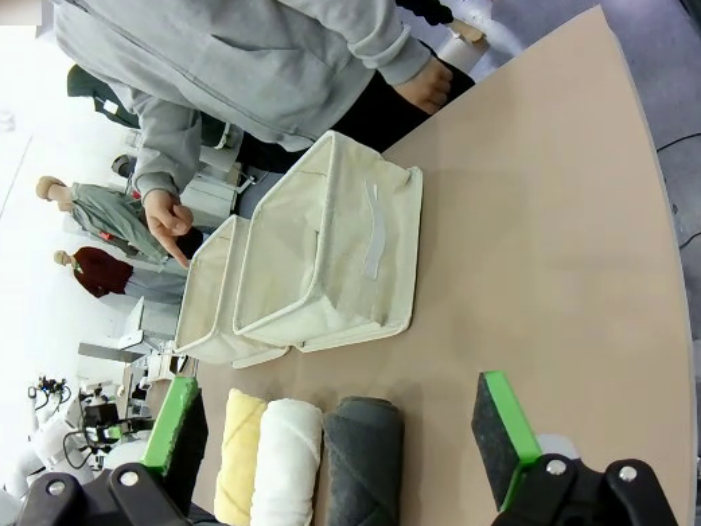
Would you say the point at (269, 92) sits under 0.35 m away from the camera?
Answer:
no
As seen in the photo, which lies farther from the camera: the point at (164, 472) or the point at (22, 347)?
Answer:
the point at (22, 347)
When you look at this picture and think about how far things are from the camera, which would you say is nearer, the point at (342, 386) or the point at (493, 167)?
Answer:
the point at (493, 167)
